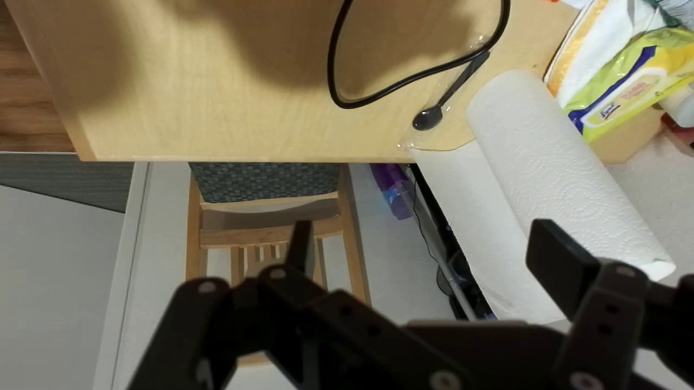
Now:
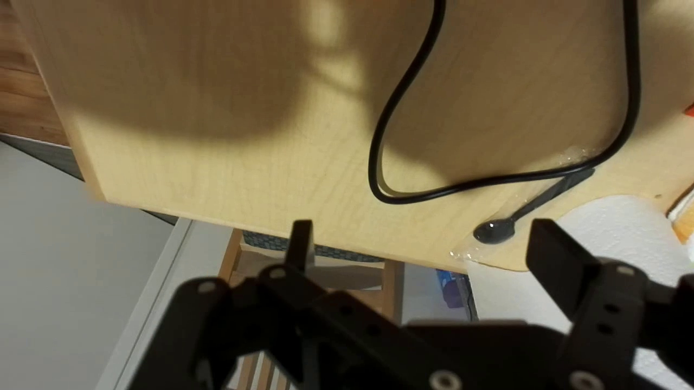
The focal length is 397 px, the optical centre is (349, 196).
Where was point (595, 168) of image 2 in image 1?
[490, 50]
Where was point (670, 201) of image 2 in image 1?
[544, 68]
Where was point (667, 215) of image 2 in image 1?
[543, 80]
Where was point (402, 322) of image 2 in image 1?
[363, 240]
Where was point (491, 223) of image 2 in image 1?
[424, 111]
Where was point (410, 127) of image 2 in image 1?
[353, 40]
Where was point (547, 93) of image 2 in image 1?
out of view
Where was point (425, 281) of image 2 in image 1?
[374, 201]
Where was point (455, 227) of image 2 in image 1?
[398, 121]
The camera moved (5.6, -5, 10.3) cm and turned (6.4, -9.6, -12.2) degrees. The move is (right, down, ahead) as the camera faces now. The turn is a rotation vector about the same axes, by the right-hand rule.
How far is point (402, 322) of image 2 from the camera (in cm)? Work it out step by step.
Same point in image 1: (363, 240)
Lens distortion: small
Without the rotation = (363, 240) rotated by (-6.4, 9.6, 12.2) degrees = (416, 296)
Parallax in y = 296 - 322 = -26 px
Pixels from centre = 296 - 196 = 100 px
Depth = (focal length × move down - pixels from centre × move ahead) / parallax = (397 × (-5) - 100 × 10.3) / (-26) = (-1985 - 1030) / (-26) = -3015 / (-26) = 116.0 cm
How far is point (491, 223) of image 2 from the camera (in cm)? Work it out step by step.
Same point in image 1: (424, 111)
Lens distortion: small
Without the rotation = (424, 111) rotated by (-6.4, 9.6, 12.2) degrees = (506, 179)
Parallax in y = 179 - 223 = -44 px
Pixels from centre = 179 - 196 = -17 px
Depth = (focal length × move down - pixels from centre × move ahead) / parallax = (397 × (-5) - (-17) × 10.3) / (-44) = (-1985 - (-175.1)) / (-44) = -1809.9 / (-44) = 41.1 cm
